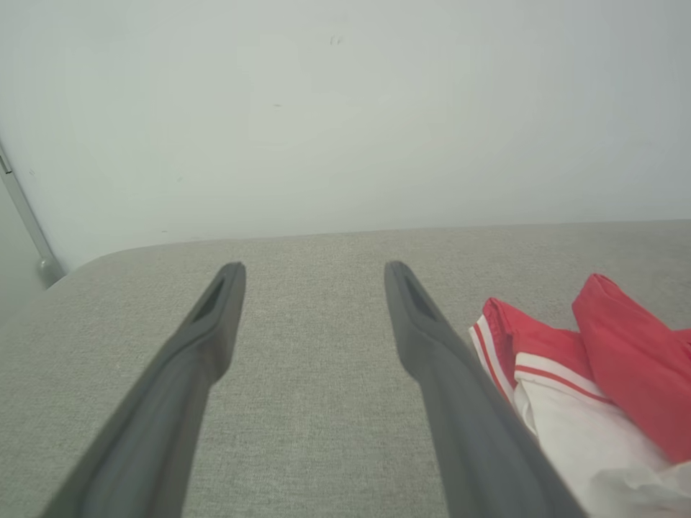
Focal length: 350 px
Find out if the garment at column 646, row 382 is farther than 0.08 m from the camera Yes.
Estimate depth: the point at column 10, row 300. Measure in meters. About 0.646 m.
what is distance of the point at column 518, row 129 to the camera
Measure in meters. The depth is 0.615 m.
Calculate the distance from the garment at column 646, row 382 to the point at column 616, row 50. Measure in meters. Estimated: 0.614 m.
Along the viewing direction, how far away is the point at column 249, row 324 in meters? Its depth is about 0.319 m.
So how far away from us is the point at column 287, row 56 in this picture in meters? The camera is 0.558 m from the point at column 287, row 56.
